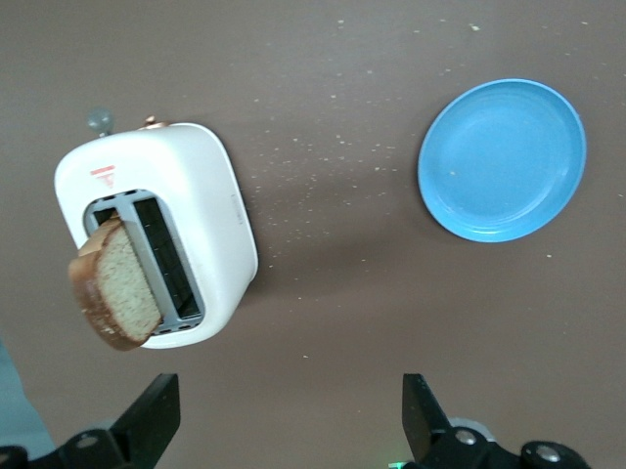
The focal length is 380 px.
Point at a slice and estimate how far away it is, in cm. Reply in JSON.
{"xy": [111, 288], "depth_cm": 31.8}
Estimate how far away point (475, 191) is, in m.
0.486
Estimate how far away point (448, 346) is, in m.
0.570
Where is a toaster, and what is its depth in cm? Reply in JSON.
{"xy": [163, 176], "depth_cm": 34.1}
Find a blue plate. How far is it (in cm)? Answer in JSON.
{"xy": [501, 166], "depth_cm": 47.4}
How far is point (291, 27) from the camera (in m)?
0.441
